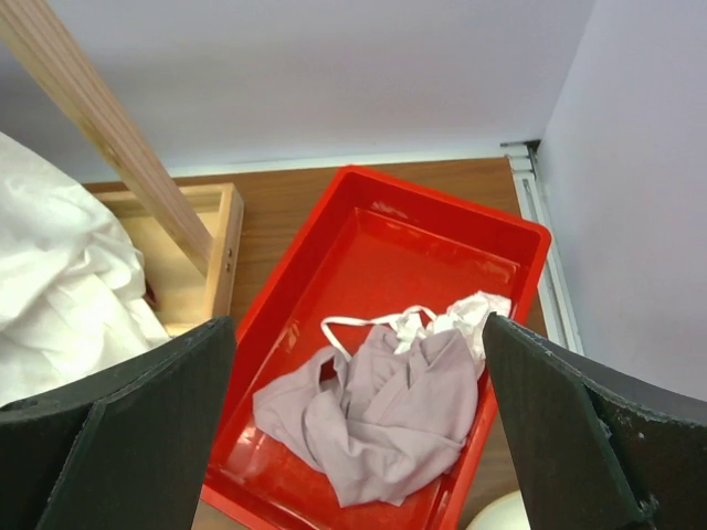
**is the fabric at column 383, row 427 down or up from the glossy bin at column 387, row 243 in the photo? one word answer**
Down

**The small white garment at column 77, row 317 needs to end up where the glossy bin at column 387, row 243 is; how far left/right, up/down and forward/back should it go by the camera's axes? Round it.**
Right: 14 inches; up: 4 inches; forward: 5 inches

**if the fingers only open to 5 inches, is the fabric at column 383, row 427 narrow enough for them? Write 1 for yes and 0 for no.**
0

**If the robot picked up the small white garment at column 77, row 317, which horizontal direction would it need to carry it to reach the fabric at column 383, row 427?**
Right

